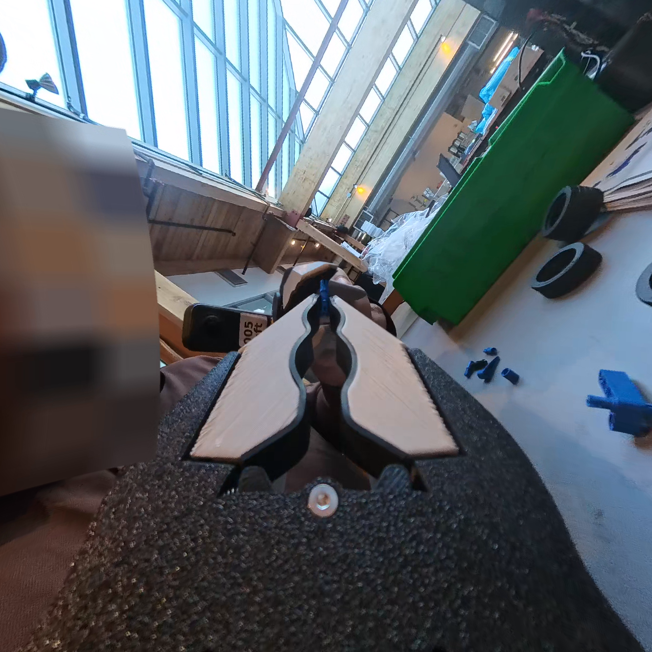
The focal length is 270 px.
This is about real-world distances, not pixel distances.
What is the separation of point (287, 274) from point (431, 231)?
0.666 ft

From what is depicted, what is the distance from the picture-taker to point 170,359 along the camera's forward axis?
3.003 feet

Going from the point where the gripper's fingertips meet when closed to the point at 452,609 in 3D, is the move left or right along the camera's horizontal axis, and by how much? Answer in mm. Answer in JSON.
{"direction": "right", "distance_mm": 19}

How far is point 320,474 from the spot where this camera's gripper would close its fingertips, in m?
0.229

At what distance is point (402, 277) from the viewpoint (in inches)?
13.75

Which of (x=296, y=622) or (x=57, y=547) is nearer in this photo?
(x=296, y=622)

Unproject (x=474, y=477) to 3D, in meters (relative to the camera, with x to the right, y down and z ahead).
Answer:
(0.032, 0.033, 0.059)

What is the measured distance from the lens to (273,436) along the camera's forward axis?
67 mm

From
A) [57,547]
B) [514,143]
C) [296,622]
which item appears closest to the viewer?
[296,622]

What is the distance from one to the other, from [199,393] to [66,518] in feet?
0.802

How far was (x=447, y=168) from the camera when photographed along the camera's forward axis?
9.035 feet

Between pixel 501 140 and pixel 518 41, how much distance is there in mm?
6350

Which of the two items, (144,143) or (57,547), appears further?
(144,143)

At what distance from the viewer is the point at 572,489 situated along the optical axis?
117 mm

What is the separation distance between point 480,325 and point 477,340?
0.026m

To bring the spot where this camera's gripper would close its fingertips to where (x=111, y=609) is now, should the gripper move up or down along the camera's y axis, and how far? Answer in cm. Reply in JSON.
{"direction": "down", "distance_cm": 5.5}

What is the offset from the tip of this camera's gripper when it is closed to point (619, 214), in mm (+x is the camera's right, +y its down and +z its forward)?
(221, -70, 53)

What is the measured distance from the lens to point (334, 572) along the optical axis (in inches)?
1.69

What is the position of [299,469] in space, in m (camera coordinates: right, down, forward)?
(-0.029, 0.156, 0.299)

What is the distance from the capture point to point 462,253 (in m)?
0.332

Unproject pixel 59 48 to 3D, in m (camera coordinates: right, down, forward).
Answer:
(-2.537, -2.644, 2.602)

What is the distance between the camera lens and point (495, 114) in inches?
108.80

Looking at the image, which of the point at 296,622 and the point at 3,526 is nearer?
the point at 296,622

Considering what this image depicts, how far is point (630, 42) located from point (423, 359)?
0.413 meters

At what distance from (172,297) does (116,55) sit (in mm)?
3857

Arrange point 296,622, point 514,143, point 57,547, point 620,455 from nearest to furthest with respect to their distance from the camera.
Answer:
point 296,622 → point 620,455 → point 57,547 → point 514,143

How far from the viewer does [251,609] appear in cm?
3.9
